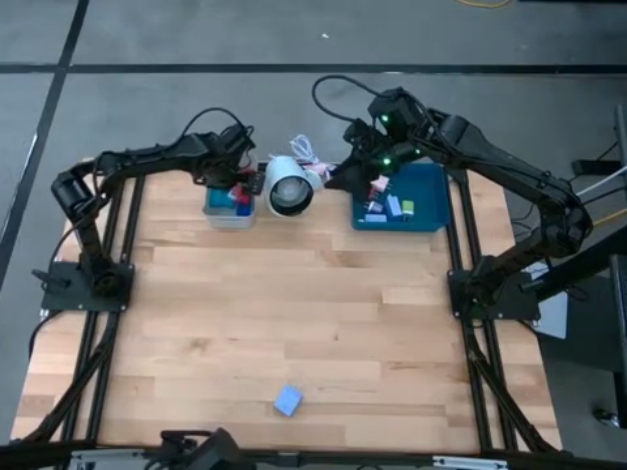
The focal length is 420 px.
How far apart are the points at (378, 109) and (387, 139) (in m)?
0.08
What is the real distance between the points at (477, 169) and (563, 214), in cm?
14.5
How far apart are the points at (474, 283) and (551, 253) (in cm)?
23.4
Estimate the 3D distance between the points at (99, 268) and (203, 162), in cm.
32.7
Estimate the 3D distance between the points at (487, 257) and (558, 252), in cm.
22.6
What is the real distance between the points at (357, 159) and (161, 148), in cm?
38.2
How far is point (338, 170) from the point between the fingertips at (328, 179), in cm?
3.0
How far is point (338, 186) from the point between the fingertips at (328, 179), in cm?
4.9
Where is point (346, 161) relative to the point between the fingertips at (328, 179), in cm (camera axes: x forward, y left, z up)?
-0.9, -3.6, 3.6
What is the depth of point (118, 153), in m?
0.74
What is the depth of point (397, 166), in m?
0.76
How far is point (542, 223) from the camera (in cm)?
67.2
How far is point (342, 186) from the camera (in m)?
0.80
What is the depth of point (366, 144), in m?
0.74
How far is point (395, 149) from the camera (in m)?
0.73
